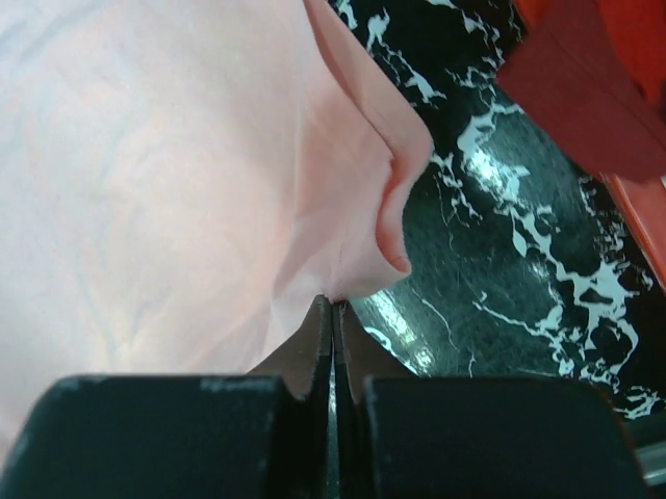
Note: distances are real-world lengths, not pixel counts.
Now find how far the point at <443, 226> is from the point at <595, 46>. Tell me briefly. Around 12.9cm.
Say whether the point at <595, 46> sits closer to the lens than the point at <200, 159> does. yes
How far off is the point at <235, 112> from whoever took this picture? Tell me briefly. Close to 25.0cm.
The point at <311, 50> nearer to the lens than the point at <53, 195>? yes
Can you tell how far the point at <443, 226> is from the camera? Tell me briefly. 24.4cm, roughly.
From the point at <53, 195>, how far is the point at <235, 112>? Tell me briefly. About 16.9cm.
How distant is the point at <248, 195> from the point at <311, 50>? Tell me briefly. Roughly 9.7cm in a straight line.
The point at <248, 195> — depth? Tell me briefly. Looks like 26.7cm.
